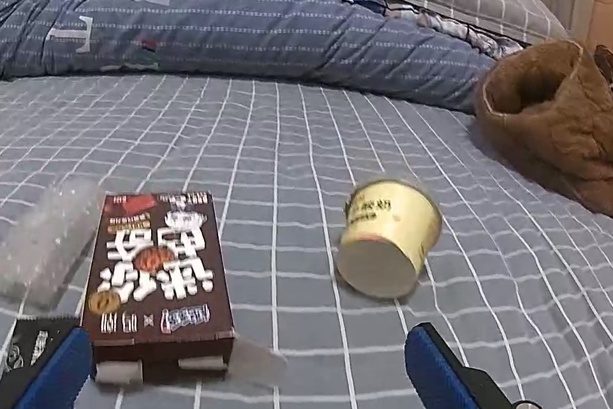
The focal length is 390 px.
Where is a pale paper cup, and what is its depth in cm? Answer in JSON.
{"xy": [389, 246], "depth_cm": 26.8}
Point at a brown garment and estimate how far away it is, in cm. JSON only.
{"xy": [580, 138], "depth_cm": 43.6}
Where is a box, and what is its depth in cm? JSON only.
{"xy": [156, 278], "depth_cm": 24.4}
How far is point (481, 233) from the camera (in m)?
0.388
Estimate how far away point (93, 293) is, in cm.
23.0
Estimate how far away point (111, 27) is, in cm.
75.7
